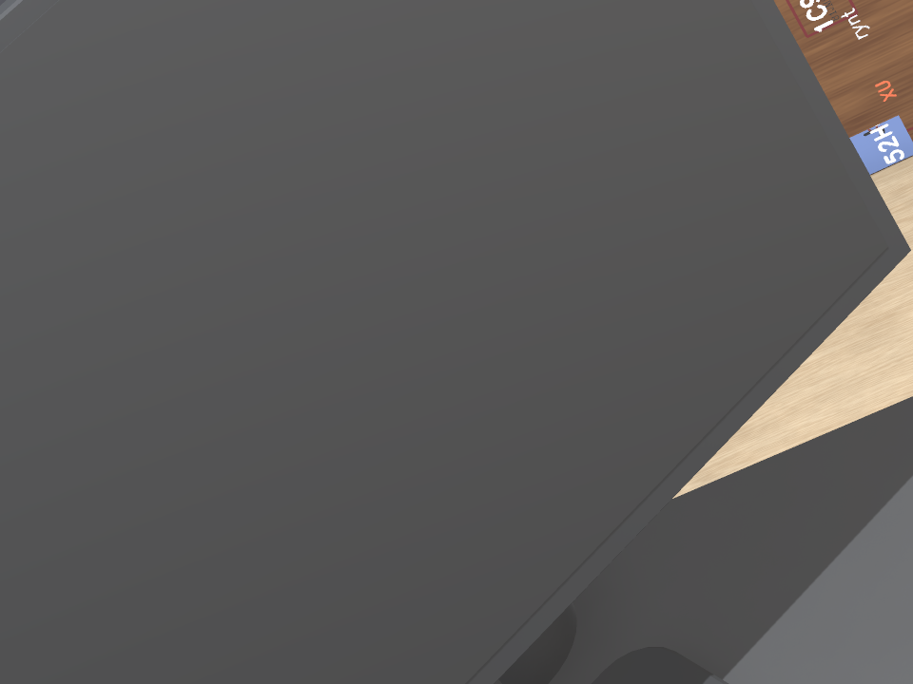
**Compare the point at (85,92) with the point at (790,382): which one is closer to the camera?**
the point at (85,92)

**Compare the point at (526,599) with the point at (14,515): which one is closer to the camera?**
the point at (14,515)

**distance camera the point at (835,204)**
100.1 centimeters

